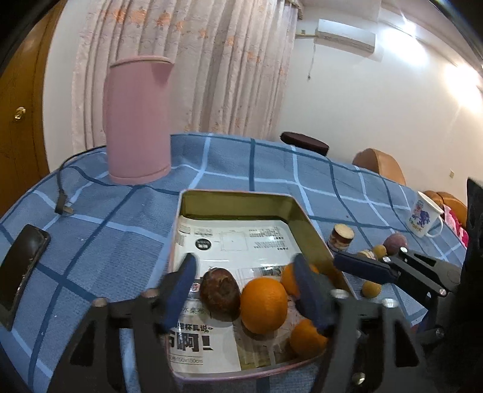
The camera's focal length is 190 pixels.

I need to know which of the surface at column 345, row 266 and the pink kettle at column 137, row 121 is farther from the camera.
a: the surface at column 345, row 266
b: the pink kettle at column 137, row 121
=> b
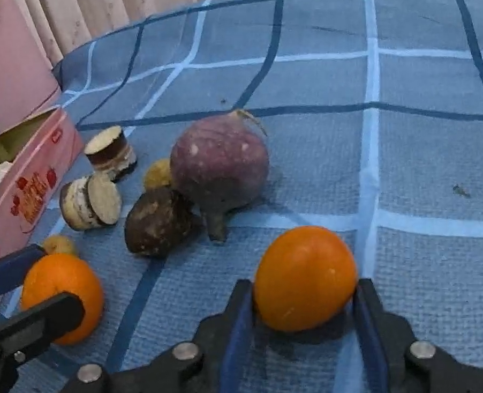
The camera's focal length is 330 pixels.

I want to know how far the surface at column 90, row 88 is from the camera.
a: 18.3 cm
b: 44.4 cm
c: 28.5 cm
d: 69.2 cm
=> b
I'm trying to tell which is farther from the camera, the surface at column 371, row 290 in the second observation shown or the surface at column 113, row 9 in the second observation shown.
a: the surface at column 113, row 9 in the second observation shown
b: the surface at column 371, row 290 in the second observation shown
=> a
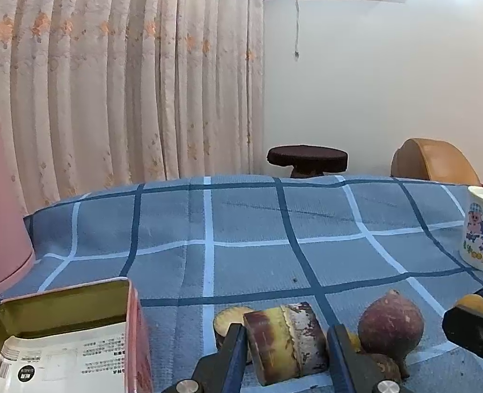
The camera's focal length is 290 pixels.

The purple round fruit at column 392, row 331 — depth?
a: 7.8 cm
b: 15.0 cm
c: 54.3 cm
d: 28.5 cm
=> b
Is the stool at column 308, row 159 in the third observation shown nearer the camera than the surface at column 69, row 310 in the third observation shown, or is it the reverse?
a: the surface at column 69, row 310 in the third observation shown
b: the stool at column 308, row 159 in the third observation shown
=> a
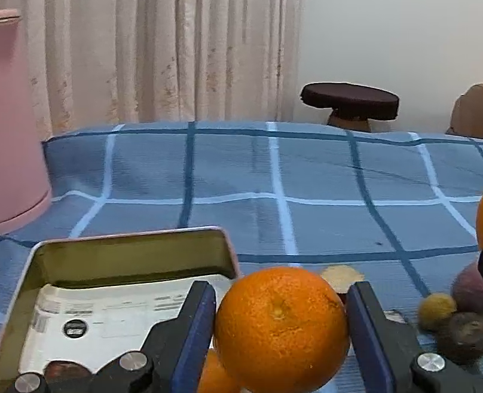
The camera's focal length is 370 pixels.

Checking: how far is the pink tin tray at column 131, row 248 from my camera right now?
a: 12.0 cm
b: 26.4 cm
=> b
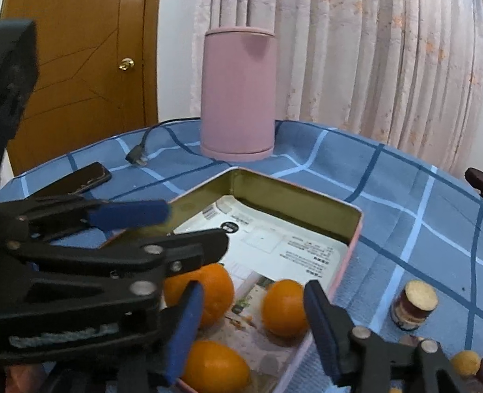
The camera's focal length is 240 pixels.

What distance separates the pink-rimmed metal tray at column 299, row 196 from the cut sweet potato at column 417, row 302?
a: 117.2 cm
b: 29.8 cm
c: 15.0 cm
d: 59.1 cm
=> c
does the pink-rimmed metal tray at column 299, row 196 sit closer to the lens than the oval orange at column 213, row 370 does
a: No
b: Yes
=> a
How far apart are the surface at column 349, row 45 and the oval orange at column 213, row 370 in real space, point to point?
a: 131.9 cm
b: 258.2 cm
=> a
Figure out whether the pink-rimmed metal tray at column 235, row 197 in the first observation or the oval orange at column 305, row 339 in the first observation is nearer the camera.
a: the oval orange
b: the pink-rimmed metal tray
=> a
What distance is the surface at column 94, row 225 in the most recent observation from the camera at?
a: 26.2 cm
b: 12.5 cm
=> b
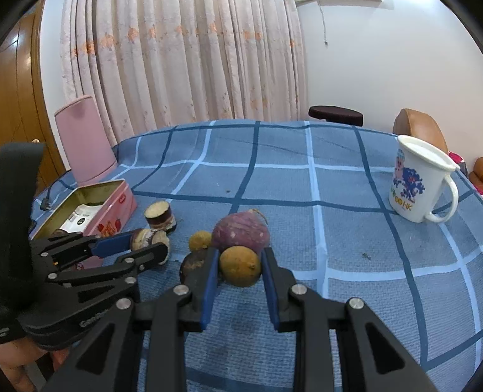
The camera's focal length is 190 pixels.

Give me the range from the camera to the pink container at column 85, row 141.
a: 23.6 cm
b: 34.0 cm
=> b
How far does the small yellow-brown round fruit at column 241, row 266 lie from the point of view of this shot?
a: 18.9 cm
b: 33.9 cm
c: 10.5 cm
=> c
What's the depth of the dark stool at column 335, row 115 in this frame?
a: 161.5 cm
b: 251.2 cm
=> a
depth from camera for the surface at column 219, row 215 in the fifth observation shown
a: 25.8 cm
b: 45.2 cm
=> a
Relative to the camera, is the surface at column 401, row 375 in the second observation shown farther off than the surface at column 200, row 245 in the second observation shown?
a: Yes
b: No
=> b
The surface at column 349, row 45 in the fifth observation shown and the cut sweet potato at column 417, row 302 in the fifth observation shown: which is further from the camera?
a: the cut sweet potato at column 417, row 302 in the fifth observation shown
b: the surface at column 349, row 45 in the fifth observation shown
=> b
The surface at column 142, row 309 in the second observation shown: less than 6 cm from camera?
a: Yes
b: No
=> b
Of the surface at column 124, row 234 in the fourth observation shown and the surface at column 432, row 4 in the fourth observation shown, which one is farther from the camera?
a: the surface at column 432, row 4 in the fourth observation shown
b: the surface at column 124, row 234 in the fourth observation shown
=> a
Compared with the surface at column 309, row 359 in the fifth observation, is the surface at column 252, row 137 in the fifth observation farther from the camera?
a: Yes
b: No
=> a
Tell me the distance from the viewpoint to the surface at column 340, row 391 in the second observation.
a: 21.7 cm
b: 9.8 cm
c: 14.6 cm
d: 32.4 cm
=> b
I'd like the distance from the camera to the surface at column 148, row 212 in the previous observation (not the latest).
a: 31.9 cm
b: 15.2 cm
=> b
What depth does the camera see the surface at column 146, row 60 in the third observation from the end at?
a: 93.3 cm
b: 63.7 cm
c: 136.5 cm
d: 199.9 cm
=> c
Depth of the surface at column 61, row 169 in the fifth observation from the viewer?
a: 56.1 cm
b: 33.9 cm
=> b
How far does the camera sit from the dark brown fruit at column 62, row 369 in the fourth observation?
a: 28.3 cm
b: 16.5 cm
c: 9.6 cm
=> b
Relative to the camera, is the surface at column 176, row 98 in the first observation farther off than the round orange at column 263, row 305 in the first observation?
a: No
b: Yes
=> b
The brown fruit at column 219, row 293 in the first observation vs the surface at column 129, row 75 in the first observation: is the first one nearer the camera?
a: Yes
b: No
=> a
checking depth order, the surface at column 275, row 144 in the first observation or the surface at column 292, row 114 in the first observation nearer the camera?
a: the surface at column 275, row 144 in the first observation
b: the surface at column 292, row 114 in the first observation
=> a
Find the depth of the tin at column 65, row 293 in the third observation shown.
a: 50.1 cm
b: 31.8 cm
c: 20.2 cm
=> c
